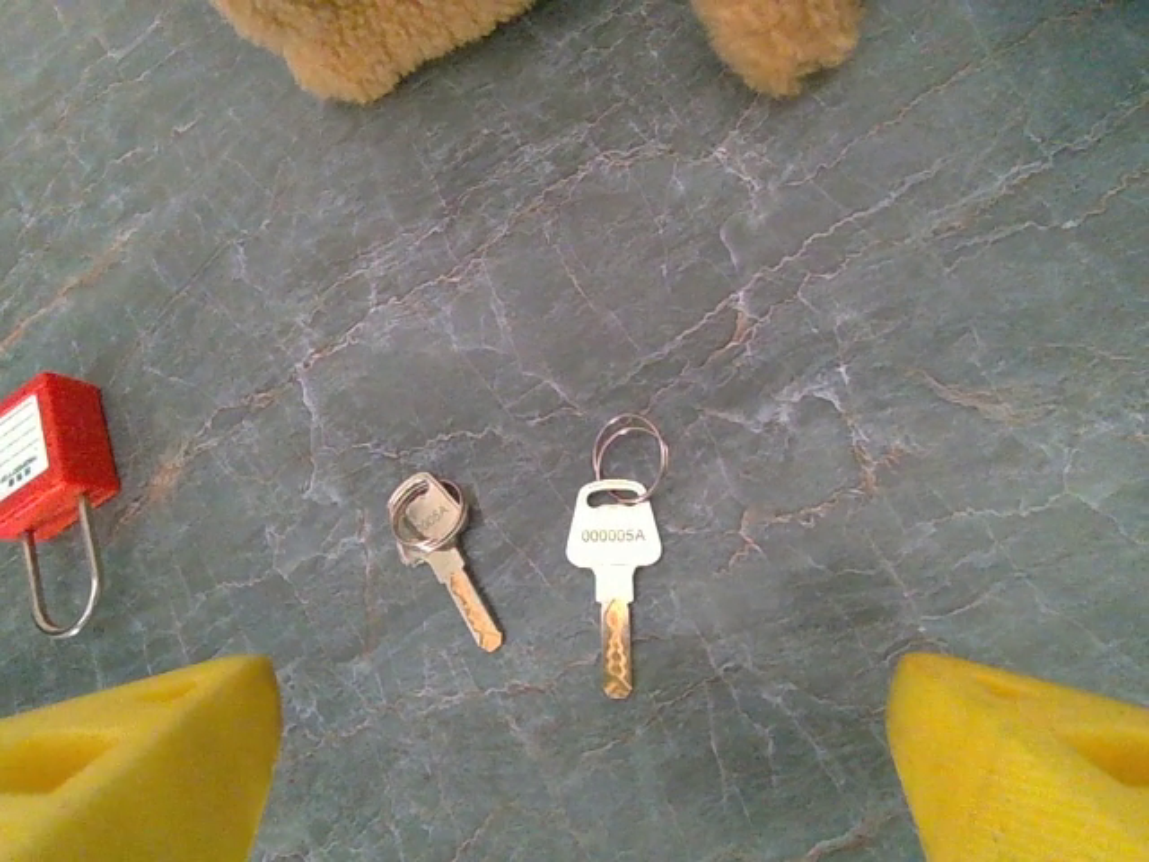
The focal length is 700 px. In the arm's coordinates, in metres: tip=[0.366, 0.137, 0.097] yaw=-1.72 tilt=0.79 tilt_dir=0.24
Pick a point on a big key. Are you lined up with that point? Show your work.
Big key: at (614, 564)
Where the gripper would land, going straight down: (705, 657)
Gap right in the image ≈ -0.022 m
Gap up in the image ≈ 0.022 m
Image right, in the arm's axes = (cos(yaw), sin(yaw)) = (cos(-1.72), sin(-1.72)) = (-0.149, -0.989)
Image up, in the arm's axes = (-sin(yaw), cos(yaw)) = (0.989, -0.149)
Move = gap right × image right + gap up × image up = -0.022 × (-0.149, -0.989) + 0.022 × (0.989, -0.149) = (0.025, 0.018) m
Goal = tip + move = (0.366, 0.137) + (0.025, 0.018) = (0.391, 0.155) m
Distance to move = √(0.025² + 0.018²) = 0.031 m
Lined up (within 0.02 m)? 0.031 ≥ 0.02, so no
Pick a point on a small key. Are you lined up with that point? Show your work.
Small key: at (440, 548)
Where the gripper would land, going straight down: (705, 657)
Gap right in the image ≈ -0.070 m
Gap up in the image ≈ 0.027 m
Image right, in the arm's axes = (cos(yaw), sin(yaw)) = (cos(-1.72), sin(-1.72)) = (-0.149, -0.989)
Image up, in the arm's axes = (-sin(yaw), cos(yaw)) = (0.989, -0.149)
Move = gap right × image right + gap up × image up = -0.070 × (-0.149, -0.989) + 0.027 × (0.989, -0.149) = (0.037, 0.065) m
Goal = tip + move = (0.366, 0.137) + (0.037, 0.065) = (0.403, 0.202) m
Distance to move = √(0.037² + 0.065²) = 0.075 m
Lined up (within 0.02 m)? 0.075 ≥ 0.02, so no
